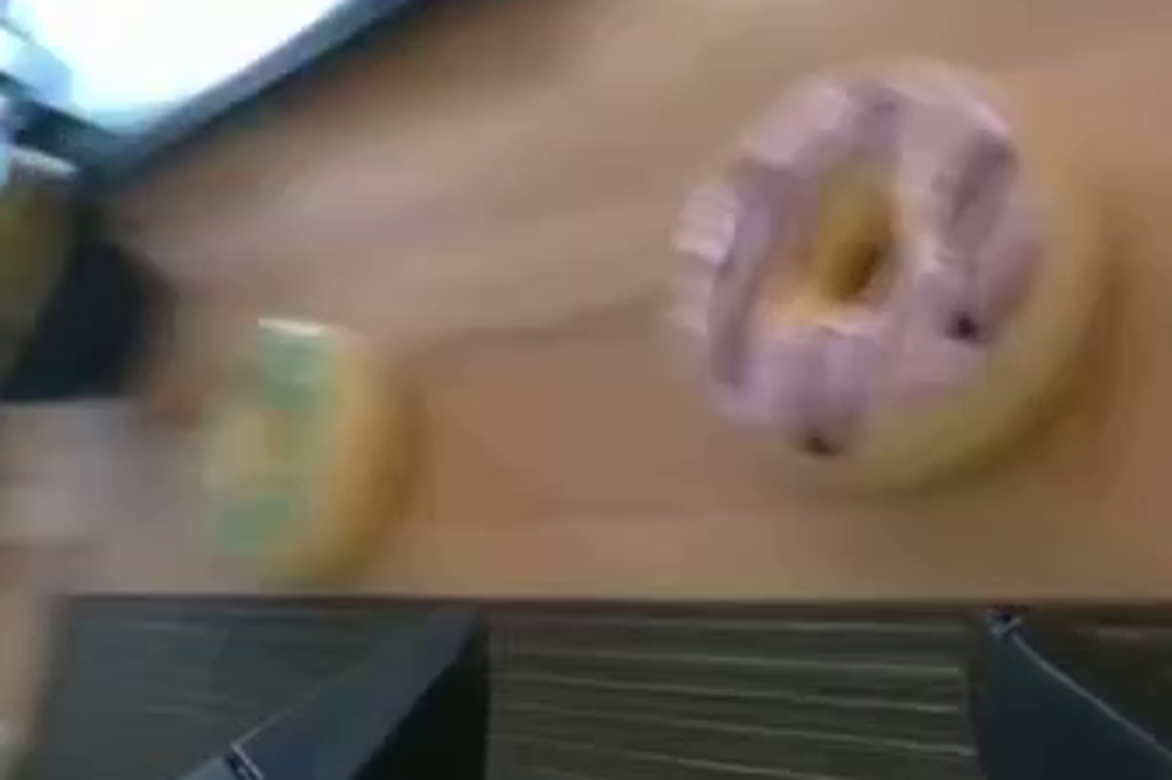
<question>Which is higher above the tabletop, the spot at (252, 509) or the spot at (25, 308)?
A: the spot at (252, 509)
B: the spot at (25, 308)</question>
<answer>B</answer>
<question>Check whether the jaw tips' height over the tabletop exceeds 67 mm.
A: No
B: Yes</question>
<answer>B</answer>
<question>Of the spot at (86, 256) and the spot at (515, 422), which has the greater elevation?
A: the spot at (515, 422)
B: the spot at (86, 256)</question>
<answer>B</answer>
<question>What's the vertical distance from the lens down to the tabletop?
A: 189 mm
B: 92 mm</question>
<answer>A</answer>
